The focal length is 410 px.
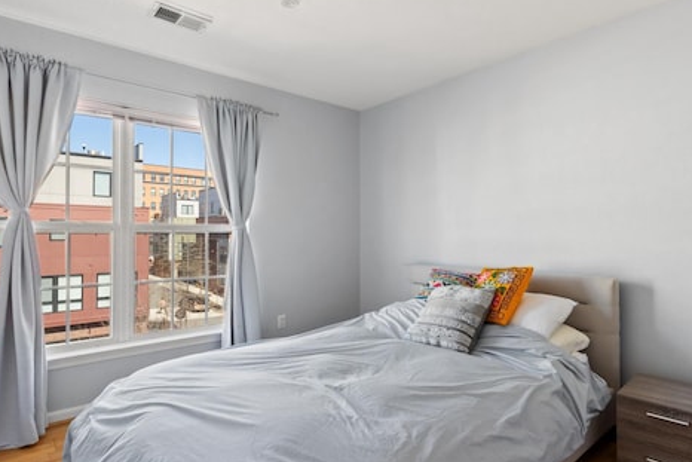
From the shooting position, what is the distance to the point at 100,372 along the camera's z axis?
2.95m

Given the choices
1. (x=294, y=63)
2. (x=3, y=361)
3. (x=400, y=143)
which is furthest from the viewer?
(x=400, y=143)

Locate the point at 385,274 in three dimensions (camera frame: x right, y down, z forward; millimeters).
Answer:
(396, 424, 3936)

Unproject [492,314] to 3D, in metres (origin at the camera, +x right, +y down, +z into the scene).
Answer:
(0.88, 0.50, 2.34)

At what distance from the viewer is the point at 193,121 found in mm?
3408

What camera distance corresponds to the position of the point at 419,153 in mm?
3630

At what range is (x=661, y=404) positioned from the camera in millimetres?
1687

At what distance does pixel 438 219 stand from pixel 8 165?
113 inches

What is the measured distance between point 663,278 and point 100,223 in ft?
11.8

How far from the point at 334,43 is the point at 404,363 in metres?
2.15

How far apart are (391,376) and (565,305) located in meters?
1.16

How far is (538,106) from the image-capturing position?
2.78 meters

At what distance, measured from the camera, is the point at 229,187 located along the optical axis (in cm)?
340

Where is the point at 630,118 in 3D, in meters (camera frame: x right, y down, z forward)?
(1.67, -0.66, 2.32)

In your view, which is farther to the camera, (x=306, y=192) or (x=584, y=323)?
(x=306, y=192)

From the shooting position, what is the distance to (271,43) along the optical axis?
9.71 ft

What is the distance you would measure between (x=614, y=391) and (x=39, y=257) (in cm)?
358

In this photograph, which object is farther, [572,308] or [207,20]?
[207,20]

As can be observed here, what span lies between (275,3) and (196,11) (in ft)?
1.58

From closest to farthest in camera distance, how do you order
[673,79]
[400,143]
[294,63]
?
1. [673,79]
2. [294,63]
3. [400,143]

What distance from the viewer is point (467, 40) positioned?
276cm

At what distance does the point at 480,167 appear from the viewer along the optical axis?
3.12 metres

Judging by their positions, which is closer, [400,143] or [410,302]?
[410,302]
